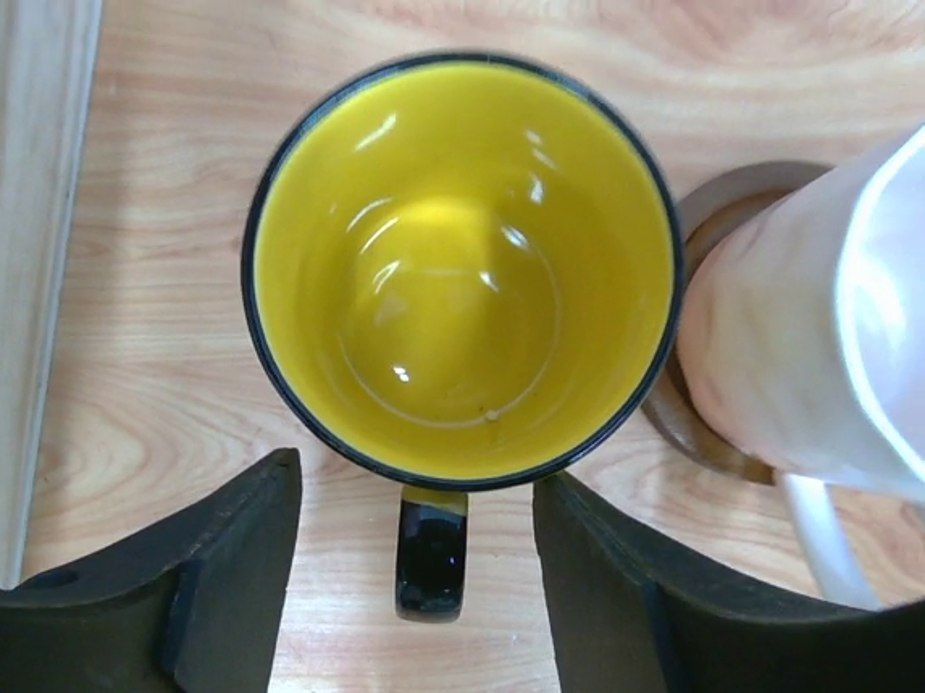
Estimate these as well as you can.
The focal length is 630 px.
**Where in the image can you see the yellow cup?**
(460, 267)

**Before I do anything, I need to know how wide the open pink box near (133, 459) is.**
I can't tell, because I don't see any open pink box.

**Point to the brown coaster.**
(699, 435)

